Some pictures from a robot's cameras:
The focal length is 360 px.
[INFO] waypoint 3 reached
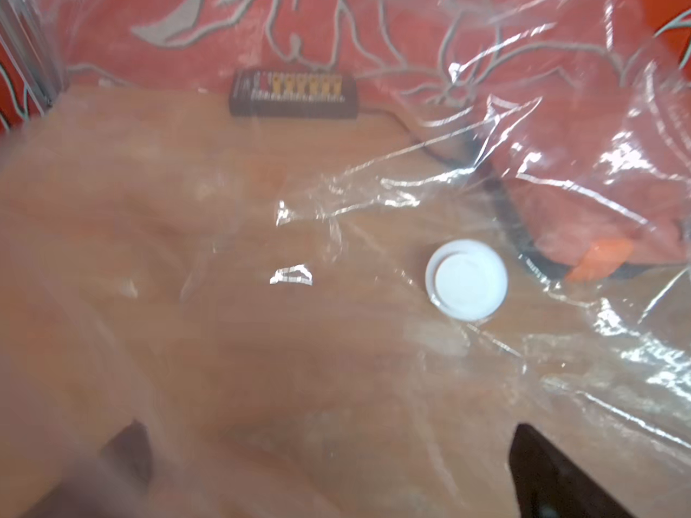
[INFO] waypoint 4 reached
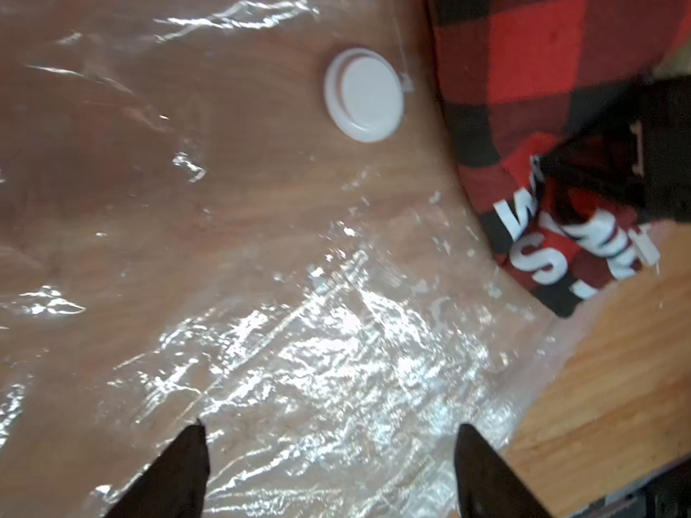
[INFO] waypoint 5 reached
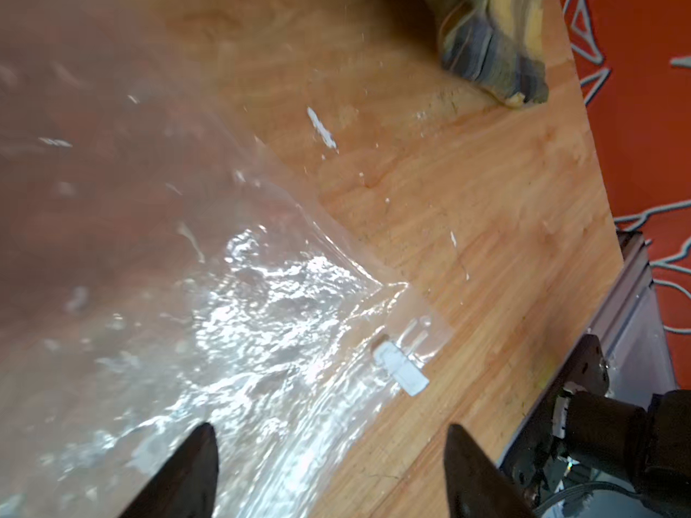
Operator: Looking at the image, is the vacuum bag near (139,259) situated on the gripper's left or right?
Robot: Left
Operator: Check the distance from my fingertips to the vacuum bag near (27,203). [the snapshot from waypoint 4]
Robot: ~18.8 centimetres
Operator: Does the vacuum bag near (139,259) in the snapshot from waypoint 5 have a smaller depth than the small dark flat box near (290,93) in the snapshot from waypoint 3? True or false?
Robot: True
